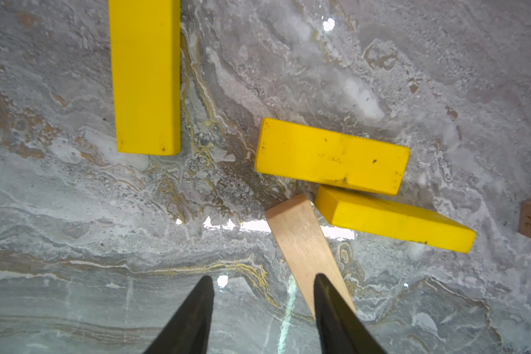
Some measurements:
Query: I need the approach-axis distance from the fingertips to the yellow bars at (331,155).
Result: 4.7 cm.
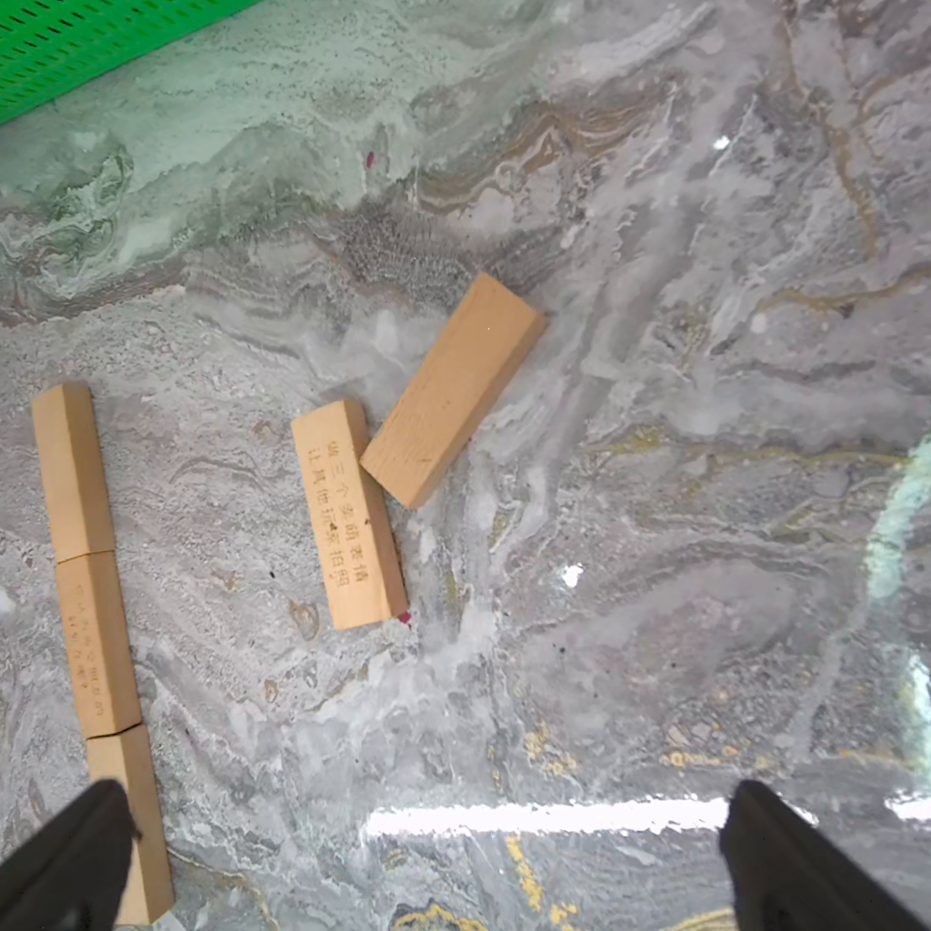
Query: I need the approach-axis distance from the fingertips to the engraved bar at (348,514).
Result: 12.7 cm.
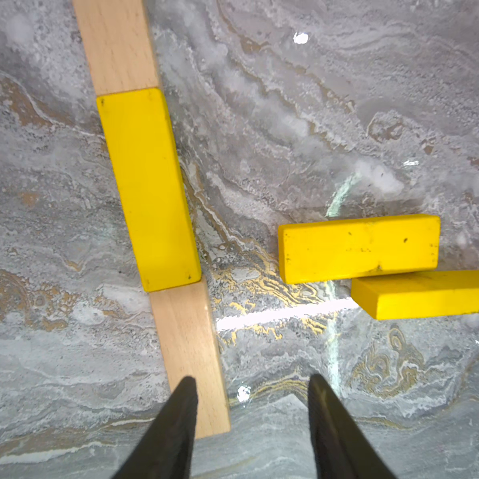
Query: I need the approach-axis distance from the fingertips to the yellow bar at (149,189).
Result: 6.5 cm.
